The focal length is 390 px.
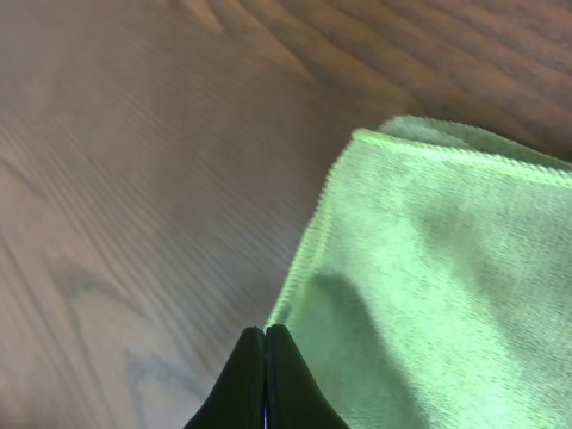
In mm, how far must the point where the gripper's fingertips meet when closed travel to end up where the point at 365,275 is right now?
95

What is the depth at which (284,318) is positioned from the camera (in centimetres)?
19.5

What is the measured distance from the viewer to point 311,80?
0.213m

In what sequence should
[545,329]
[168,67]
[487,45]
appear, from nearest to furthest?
[545,329] < [487,45] < [168,67]

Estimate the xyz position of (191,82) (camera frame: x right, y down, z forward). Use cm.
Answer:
(-6.2, -8.6, 24.9)

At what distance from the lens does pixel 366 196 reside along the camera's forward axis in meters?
0.181

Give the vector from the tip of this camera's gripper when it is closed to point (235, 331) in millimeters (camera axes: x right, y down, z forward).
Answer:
(-22, 32, 124)

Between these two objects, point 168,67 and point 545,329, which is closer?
point 545,329

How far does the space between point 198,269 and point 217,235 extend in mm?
25

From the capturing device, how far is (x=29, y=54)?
334 mm

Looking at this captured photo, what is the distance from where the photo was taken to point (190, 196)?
9.48 inches

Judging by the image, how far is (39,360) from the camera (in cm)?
29.0

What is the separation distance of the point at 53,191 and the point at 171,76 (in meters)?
0.141

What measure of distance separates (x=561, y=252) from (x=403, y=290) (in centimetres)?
5.9

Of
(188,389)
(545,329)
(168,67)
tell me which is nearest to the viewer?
(545,329)

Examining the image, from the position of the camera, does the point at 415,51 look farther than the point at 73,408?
No

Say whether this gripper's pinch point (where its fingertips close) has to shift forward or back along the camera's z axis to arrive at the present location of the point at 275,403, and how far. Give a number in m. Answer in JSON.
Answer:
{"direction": "back", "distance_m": 0.028}

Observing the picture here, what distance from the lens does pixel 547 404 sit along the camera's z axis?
14.8 centimetres

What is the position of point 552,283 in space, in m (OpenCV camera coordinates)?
(0.099, 0.026, 0.151)

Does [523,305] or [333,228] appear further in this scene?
[333,228]

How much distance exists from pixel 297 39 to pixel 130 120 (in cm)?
13.2

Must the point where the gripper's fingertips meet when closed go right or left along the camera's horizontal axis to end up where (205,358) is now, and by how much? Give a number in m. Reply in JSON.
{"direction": "left", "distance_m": 0.041}

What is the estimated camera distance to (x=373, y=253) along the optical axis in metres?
0.178

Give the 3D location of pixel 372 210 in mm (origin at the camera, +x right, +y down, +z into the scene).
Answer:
(39, -2, 179)

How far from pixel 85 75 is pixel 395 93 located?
0.242 metres

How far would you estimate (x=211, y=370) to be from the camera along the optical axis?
223mm

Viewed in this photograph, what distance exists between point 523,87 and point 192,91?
18.1 centimetres
